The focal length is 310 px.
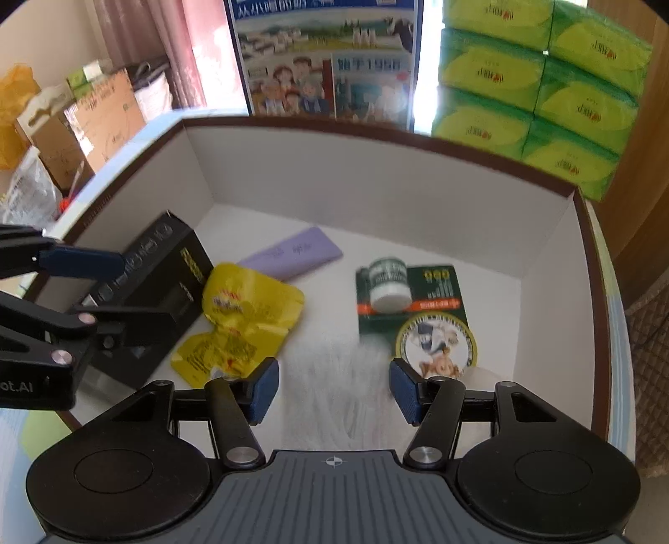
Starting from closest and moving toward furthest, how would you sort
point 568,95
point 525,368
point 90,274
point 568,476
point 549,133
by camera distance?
point 568,476 < point 90,274 < point 525,368 < point 568,95 < point 549,133

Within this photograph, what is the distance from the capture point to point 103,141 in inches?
33.12

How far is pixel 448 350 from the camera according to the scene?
22.5cm

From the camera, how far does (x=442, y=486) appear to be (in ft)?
0.15

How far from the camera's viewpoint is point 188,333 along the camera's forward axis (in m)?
0.25

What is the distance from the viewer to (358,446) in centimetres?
19.3

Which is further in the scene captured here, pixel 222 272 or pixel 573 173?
pixel 573 173

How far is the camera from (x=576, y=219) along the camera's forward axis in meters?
0.15

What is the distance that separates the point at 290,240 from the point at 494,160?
184 mm

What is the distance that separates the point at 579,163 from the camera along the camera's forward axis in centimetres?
28.4

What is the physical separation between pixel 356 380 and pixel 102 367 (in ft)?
0.62

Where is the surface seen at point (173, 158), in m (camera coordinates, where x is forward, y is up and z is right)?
(0.252, 0.125, -0.152)

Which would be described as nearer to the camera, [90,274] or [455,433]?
[455,433]

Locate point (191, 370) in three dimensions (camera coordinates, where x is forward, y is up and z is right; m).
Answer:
(0.227, -0.065, -0.113)

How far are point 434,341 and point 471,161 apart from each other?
0.444 feet

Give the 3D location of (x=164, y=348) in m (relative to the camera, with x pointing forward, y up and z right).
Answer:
(0.231, -0.049, -0.141)

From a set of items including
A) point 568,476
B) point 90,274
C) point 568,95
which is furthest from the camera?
point 568,95

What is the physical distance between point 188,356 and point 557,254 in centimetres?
29.4

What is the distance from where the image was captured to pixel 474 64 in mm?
275

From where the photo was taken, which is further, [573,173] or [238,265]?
[573,173]

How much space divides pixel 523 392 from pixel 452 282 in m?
0.19

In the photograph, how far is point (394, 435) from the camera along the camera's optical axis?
0.20 m

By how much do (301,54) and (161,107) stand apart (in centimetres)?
126.6
